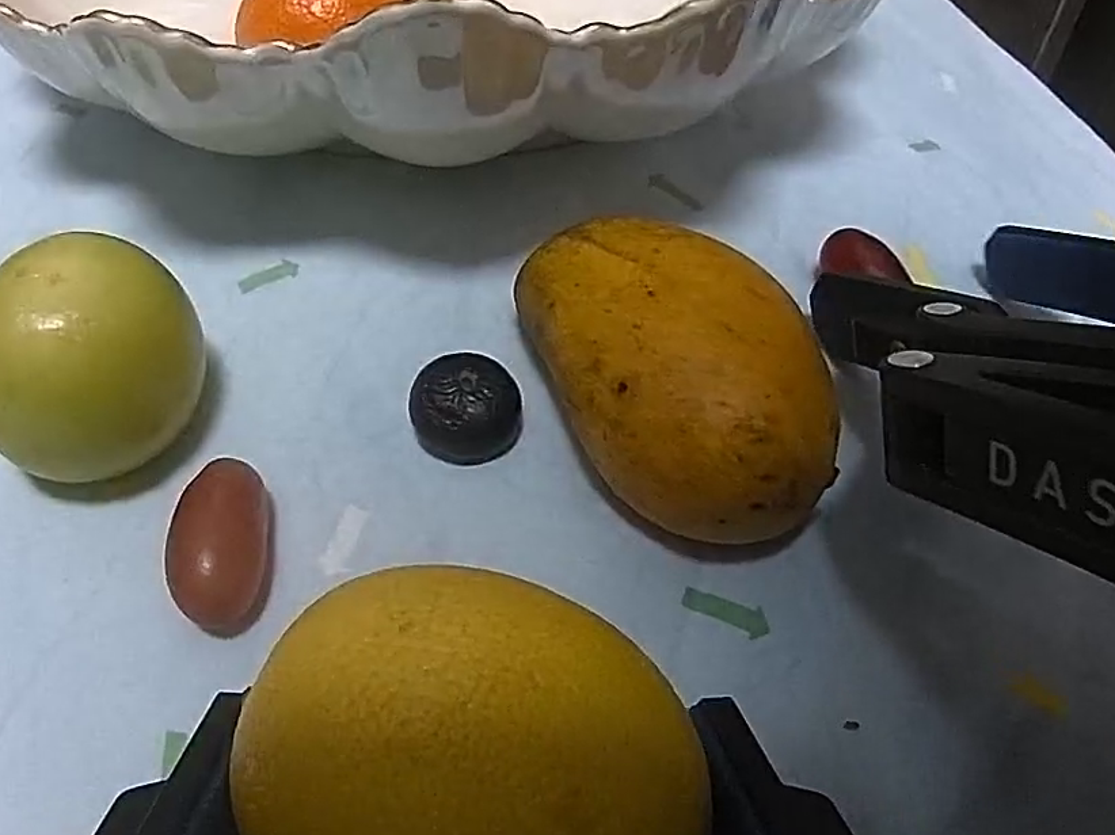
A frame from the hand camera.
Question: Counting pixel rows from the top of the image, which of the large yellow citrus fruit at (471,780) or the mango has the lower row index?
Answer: the mango

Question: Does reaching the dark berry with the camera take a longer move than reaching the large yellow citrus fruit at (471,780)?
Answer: yes

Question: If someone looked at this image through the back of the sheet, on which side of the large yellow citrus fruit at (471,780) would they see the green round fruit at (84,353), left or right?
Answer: right

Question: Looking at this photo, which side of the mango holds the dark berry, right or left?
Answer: left

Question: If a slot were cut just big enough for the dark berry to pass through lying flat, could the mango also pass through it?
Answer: no

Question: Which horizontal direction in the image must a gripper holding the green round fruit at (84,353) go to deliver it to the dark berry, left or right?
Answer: right

